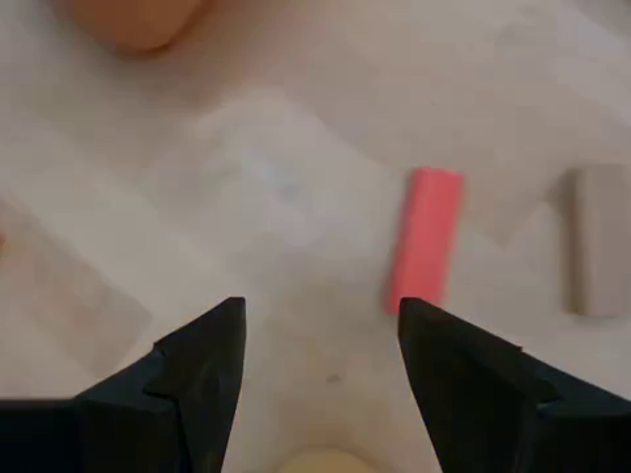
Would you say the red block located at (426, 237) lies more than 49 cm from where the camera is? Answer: no
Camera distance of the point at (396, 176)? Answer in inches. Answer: 9.4
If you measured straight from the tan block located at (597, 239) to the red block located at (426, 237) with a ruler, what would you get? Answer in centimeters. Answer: 8.6
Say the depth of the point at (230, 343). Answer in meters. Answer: 0.081
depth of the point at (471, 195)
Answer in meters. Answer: 0.238
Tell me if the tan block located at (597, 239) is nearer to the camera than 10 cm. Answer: no
